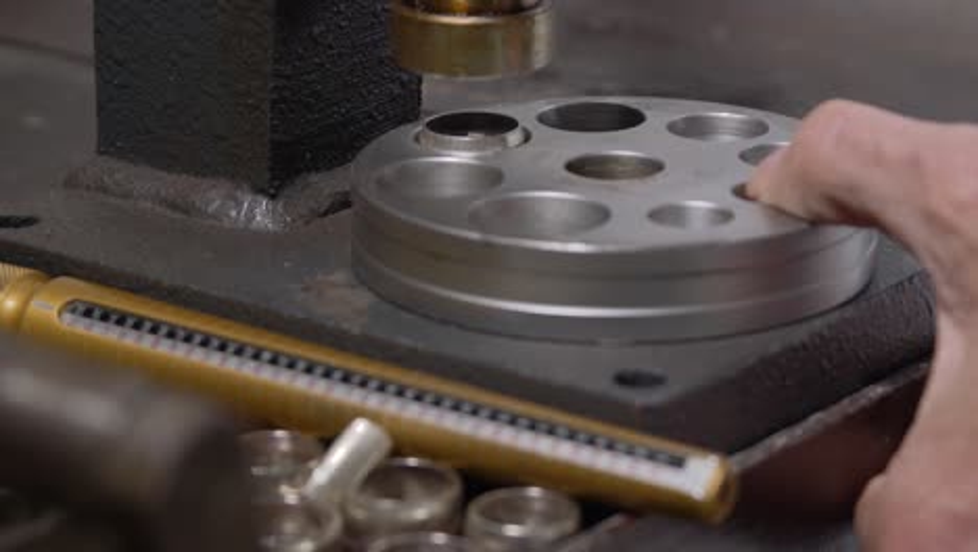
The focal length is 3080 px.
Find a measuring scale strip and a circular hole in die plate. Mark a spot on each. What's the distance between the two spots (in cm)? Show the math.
Measuring scale strip: at (404, 402), depth ≈ 53.3 cm
Circular hole in die plate: at (538, 216), depth ≈ 57.9 cm
Gap in the image plane ≈ 4.1 cm
Depth gap = 57.9 - 53.3 = 4.6 cm
Straight-line distance = √(gap in the image plane² + depth gap²) = √(4.1² + 4.6²) = 6.2 cm
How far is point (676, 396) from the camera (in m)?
0.533
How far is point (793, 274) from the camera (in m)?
0.565
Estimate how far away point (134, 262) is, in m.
0.594
